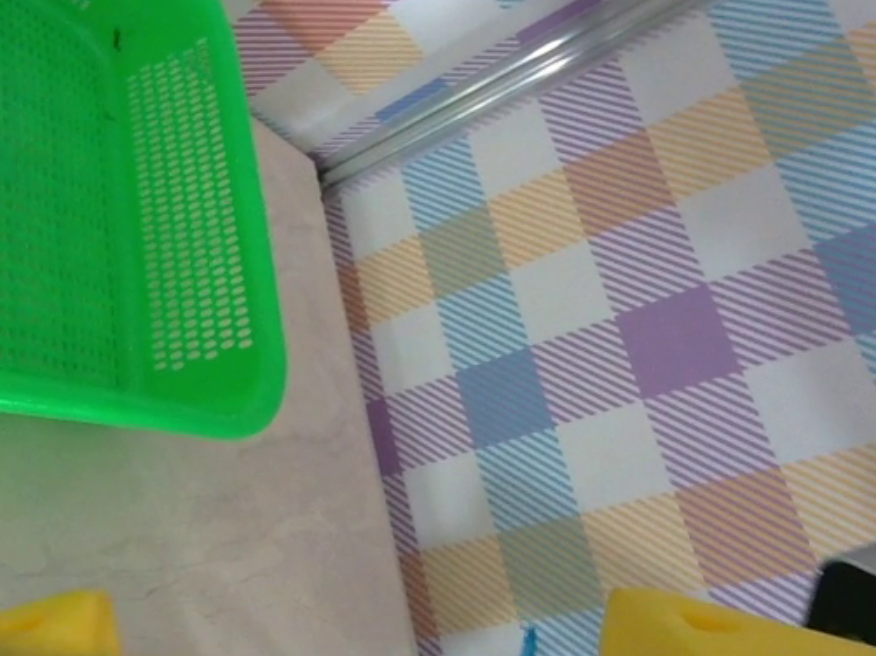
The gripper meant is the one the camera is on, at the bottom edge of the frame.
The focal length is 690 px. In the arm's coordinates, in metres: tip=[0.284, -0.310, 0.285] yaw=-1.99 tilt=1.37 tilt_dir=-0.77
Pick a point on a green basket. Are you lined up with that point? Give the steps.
Green basket: at (39, 234)
Spot straight below the gripper: left of the picture
Error right in the picture ≈ 0.039 m
Error up in the picture ≈ 0.290 m
Picture right, in the arm's axes = (cos(yaw), sin(yaw)) = (cos(-1.99), sin(-1.99)) = (-0.407, -0.913)
Picture up, in the arm's axes = (-sin(yaw), cos(yaw)) = (0.913, -0.407)
Move = error right * picture right + error up * picture up = 0.039 * (-0.407, -0.913) + 0.290 * (0.913, -0.407) = (0.249, -0.154) m
New position = tip + move = (0.284, -0.310) + (0.249, -0.154) = (0.533, -0.464) m
Distance to move = sqrt(0.249^2 + (-0.154)^2) = 0.293 m
Lined up (within 0.02 m)? 0.293 >= 0.02, so no
